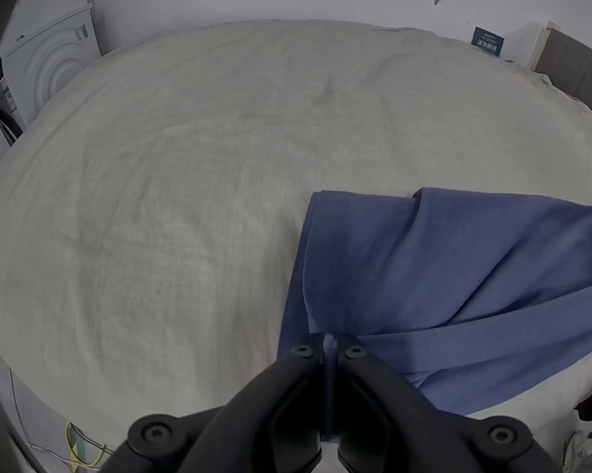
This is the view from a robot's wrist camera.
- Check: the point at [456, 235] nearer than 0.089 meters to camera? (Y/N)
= N
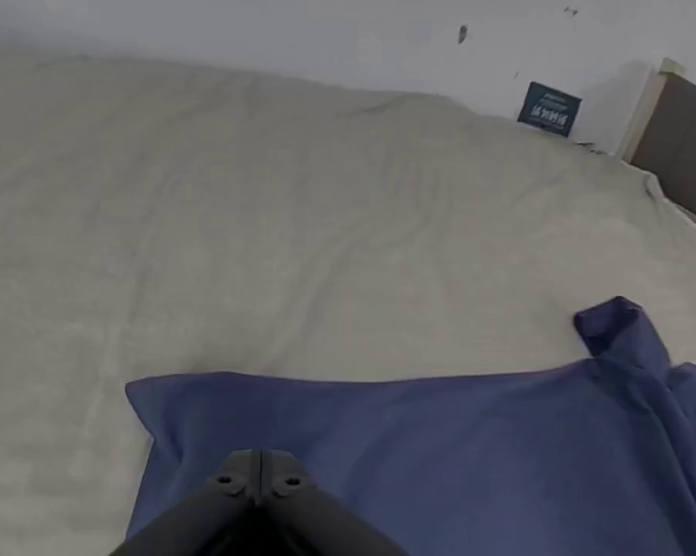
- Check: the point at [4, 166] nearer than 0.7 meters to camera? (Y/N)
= Y
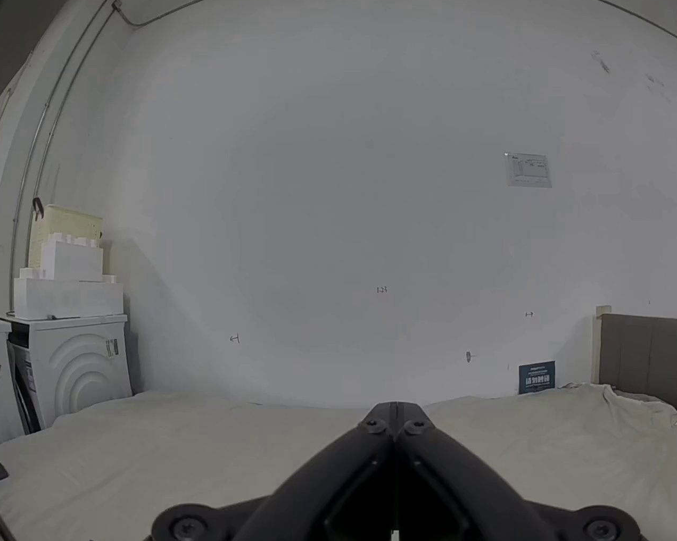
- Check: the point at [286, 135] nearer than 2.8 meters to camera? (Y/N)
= Y
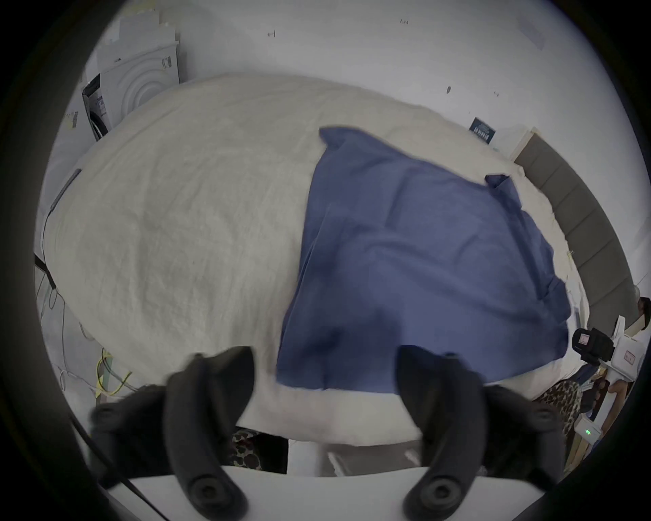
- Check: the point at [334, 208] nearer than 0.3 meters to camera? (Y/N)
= Y
